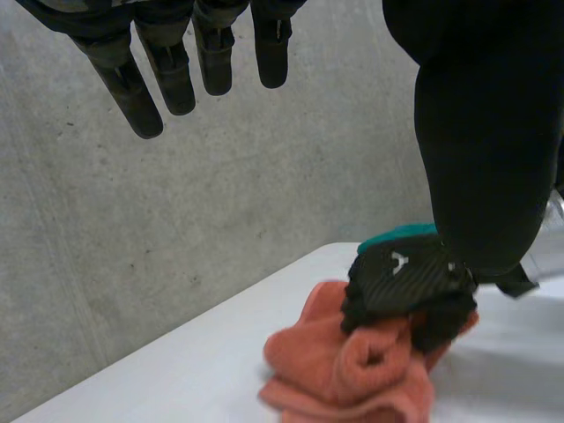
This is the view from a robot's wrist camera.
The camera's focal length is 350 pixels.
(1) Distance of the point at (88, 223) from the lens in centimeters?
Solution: 60.5
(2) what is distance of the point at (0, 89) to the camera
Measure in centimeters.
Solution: 53.2
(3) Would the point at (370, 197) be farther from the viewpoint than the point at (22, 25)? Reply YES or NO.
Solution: YES
